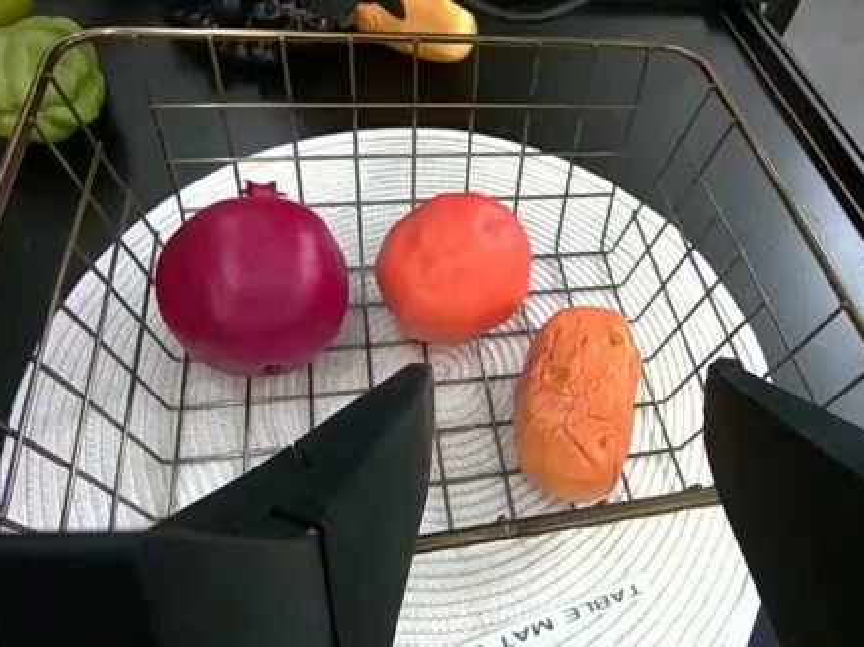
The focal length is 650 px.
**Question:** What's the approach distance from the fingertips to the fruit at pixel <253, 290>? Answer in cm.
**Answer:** 14.8 cm along the approach axis.

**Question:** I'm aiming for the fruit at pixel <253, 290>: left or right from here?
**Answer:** I'm going with left.

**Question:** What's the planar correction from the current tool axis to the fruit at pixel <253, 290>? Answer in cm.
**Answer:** It's 12.1 cm left and 3.8 cm down.

